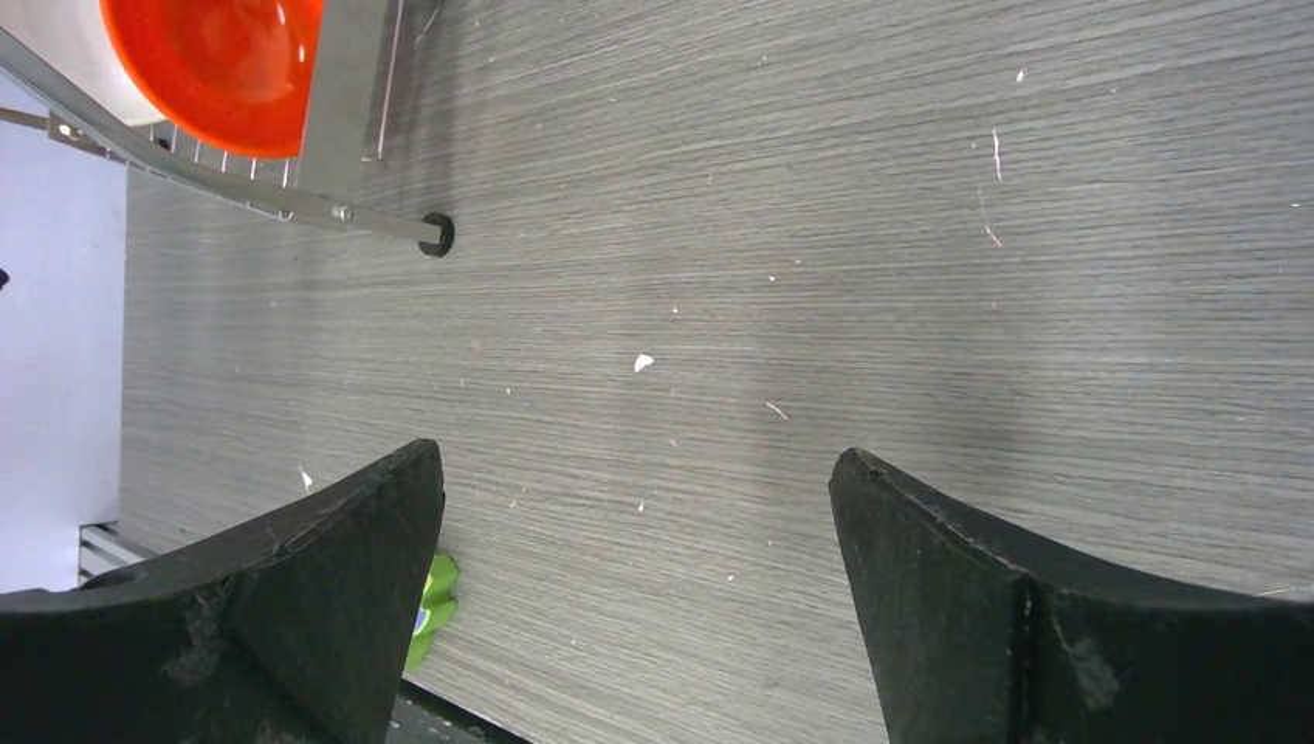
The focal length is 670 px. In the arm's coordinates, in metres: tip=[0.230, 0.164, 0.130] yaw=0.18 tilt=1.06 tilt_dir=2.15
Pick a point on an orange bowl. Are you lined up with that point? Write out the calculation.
Orange bowl: pixel (216, 55)
Going straight down, the gripper lands at: (824, 443)
Offset right in the image ≈ -0.256 m
Offset up in the image ≈ 0.183 m
Image right, in the arm's axes = (cos(yaw), sin(yaw)) = (cos(0.18), sin(0.18)) = (0.984, 0.179)
Image up, in the arm's axes = (-sin(yaw), cos(yaw)) = (-0.179, 0.984)
Move = offset right * image right + offset up * image up = -0.256 * (0.984, 0.179) + 0.183 * (-0.179, 0.984) = (-0.285, 0.134) m
Goal = tip + move = (0.230, 0.164) + (-0.285, 0.134) = (-0.055, 0.298) m
Distance to move = sqrt((-0.285)^2 + 0.134^2) = 0.315 m
Lined up (within 0.02 m)? 0.315 >= 0.02, so no
